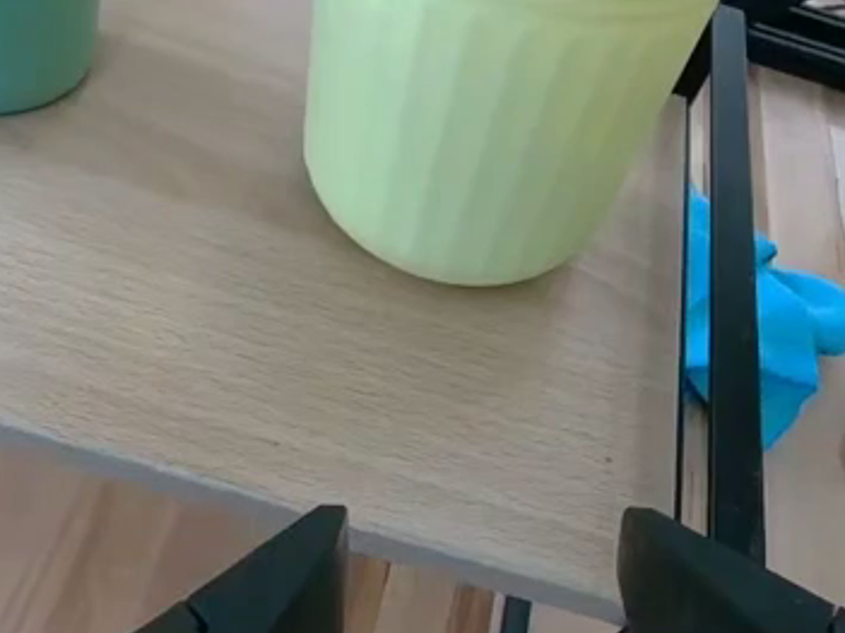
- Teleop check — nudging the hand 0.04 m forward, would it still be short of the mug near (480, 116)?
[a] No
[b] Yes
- [b]
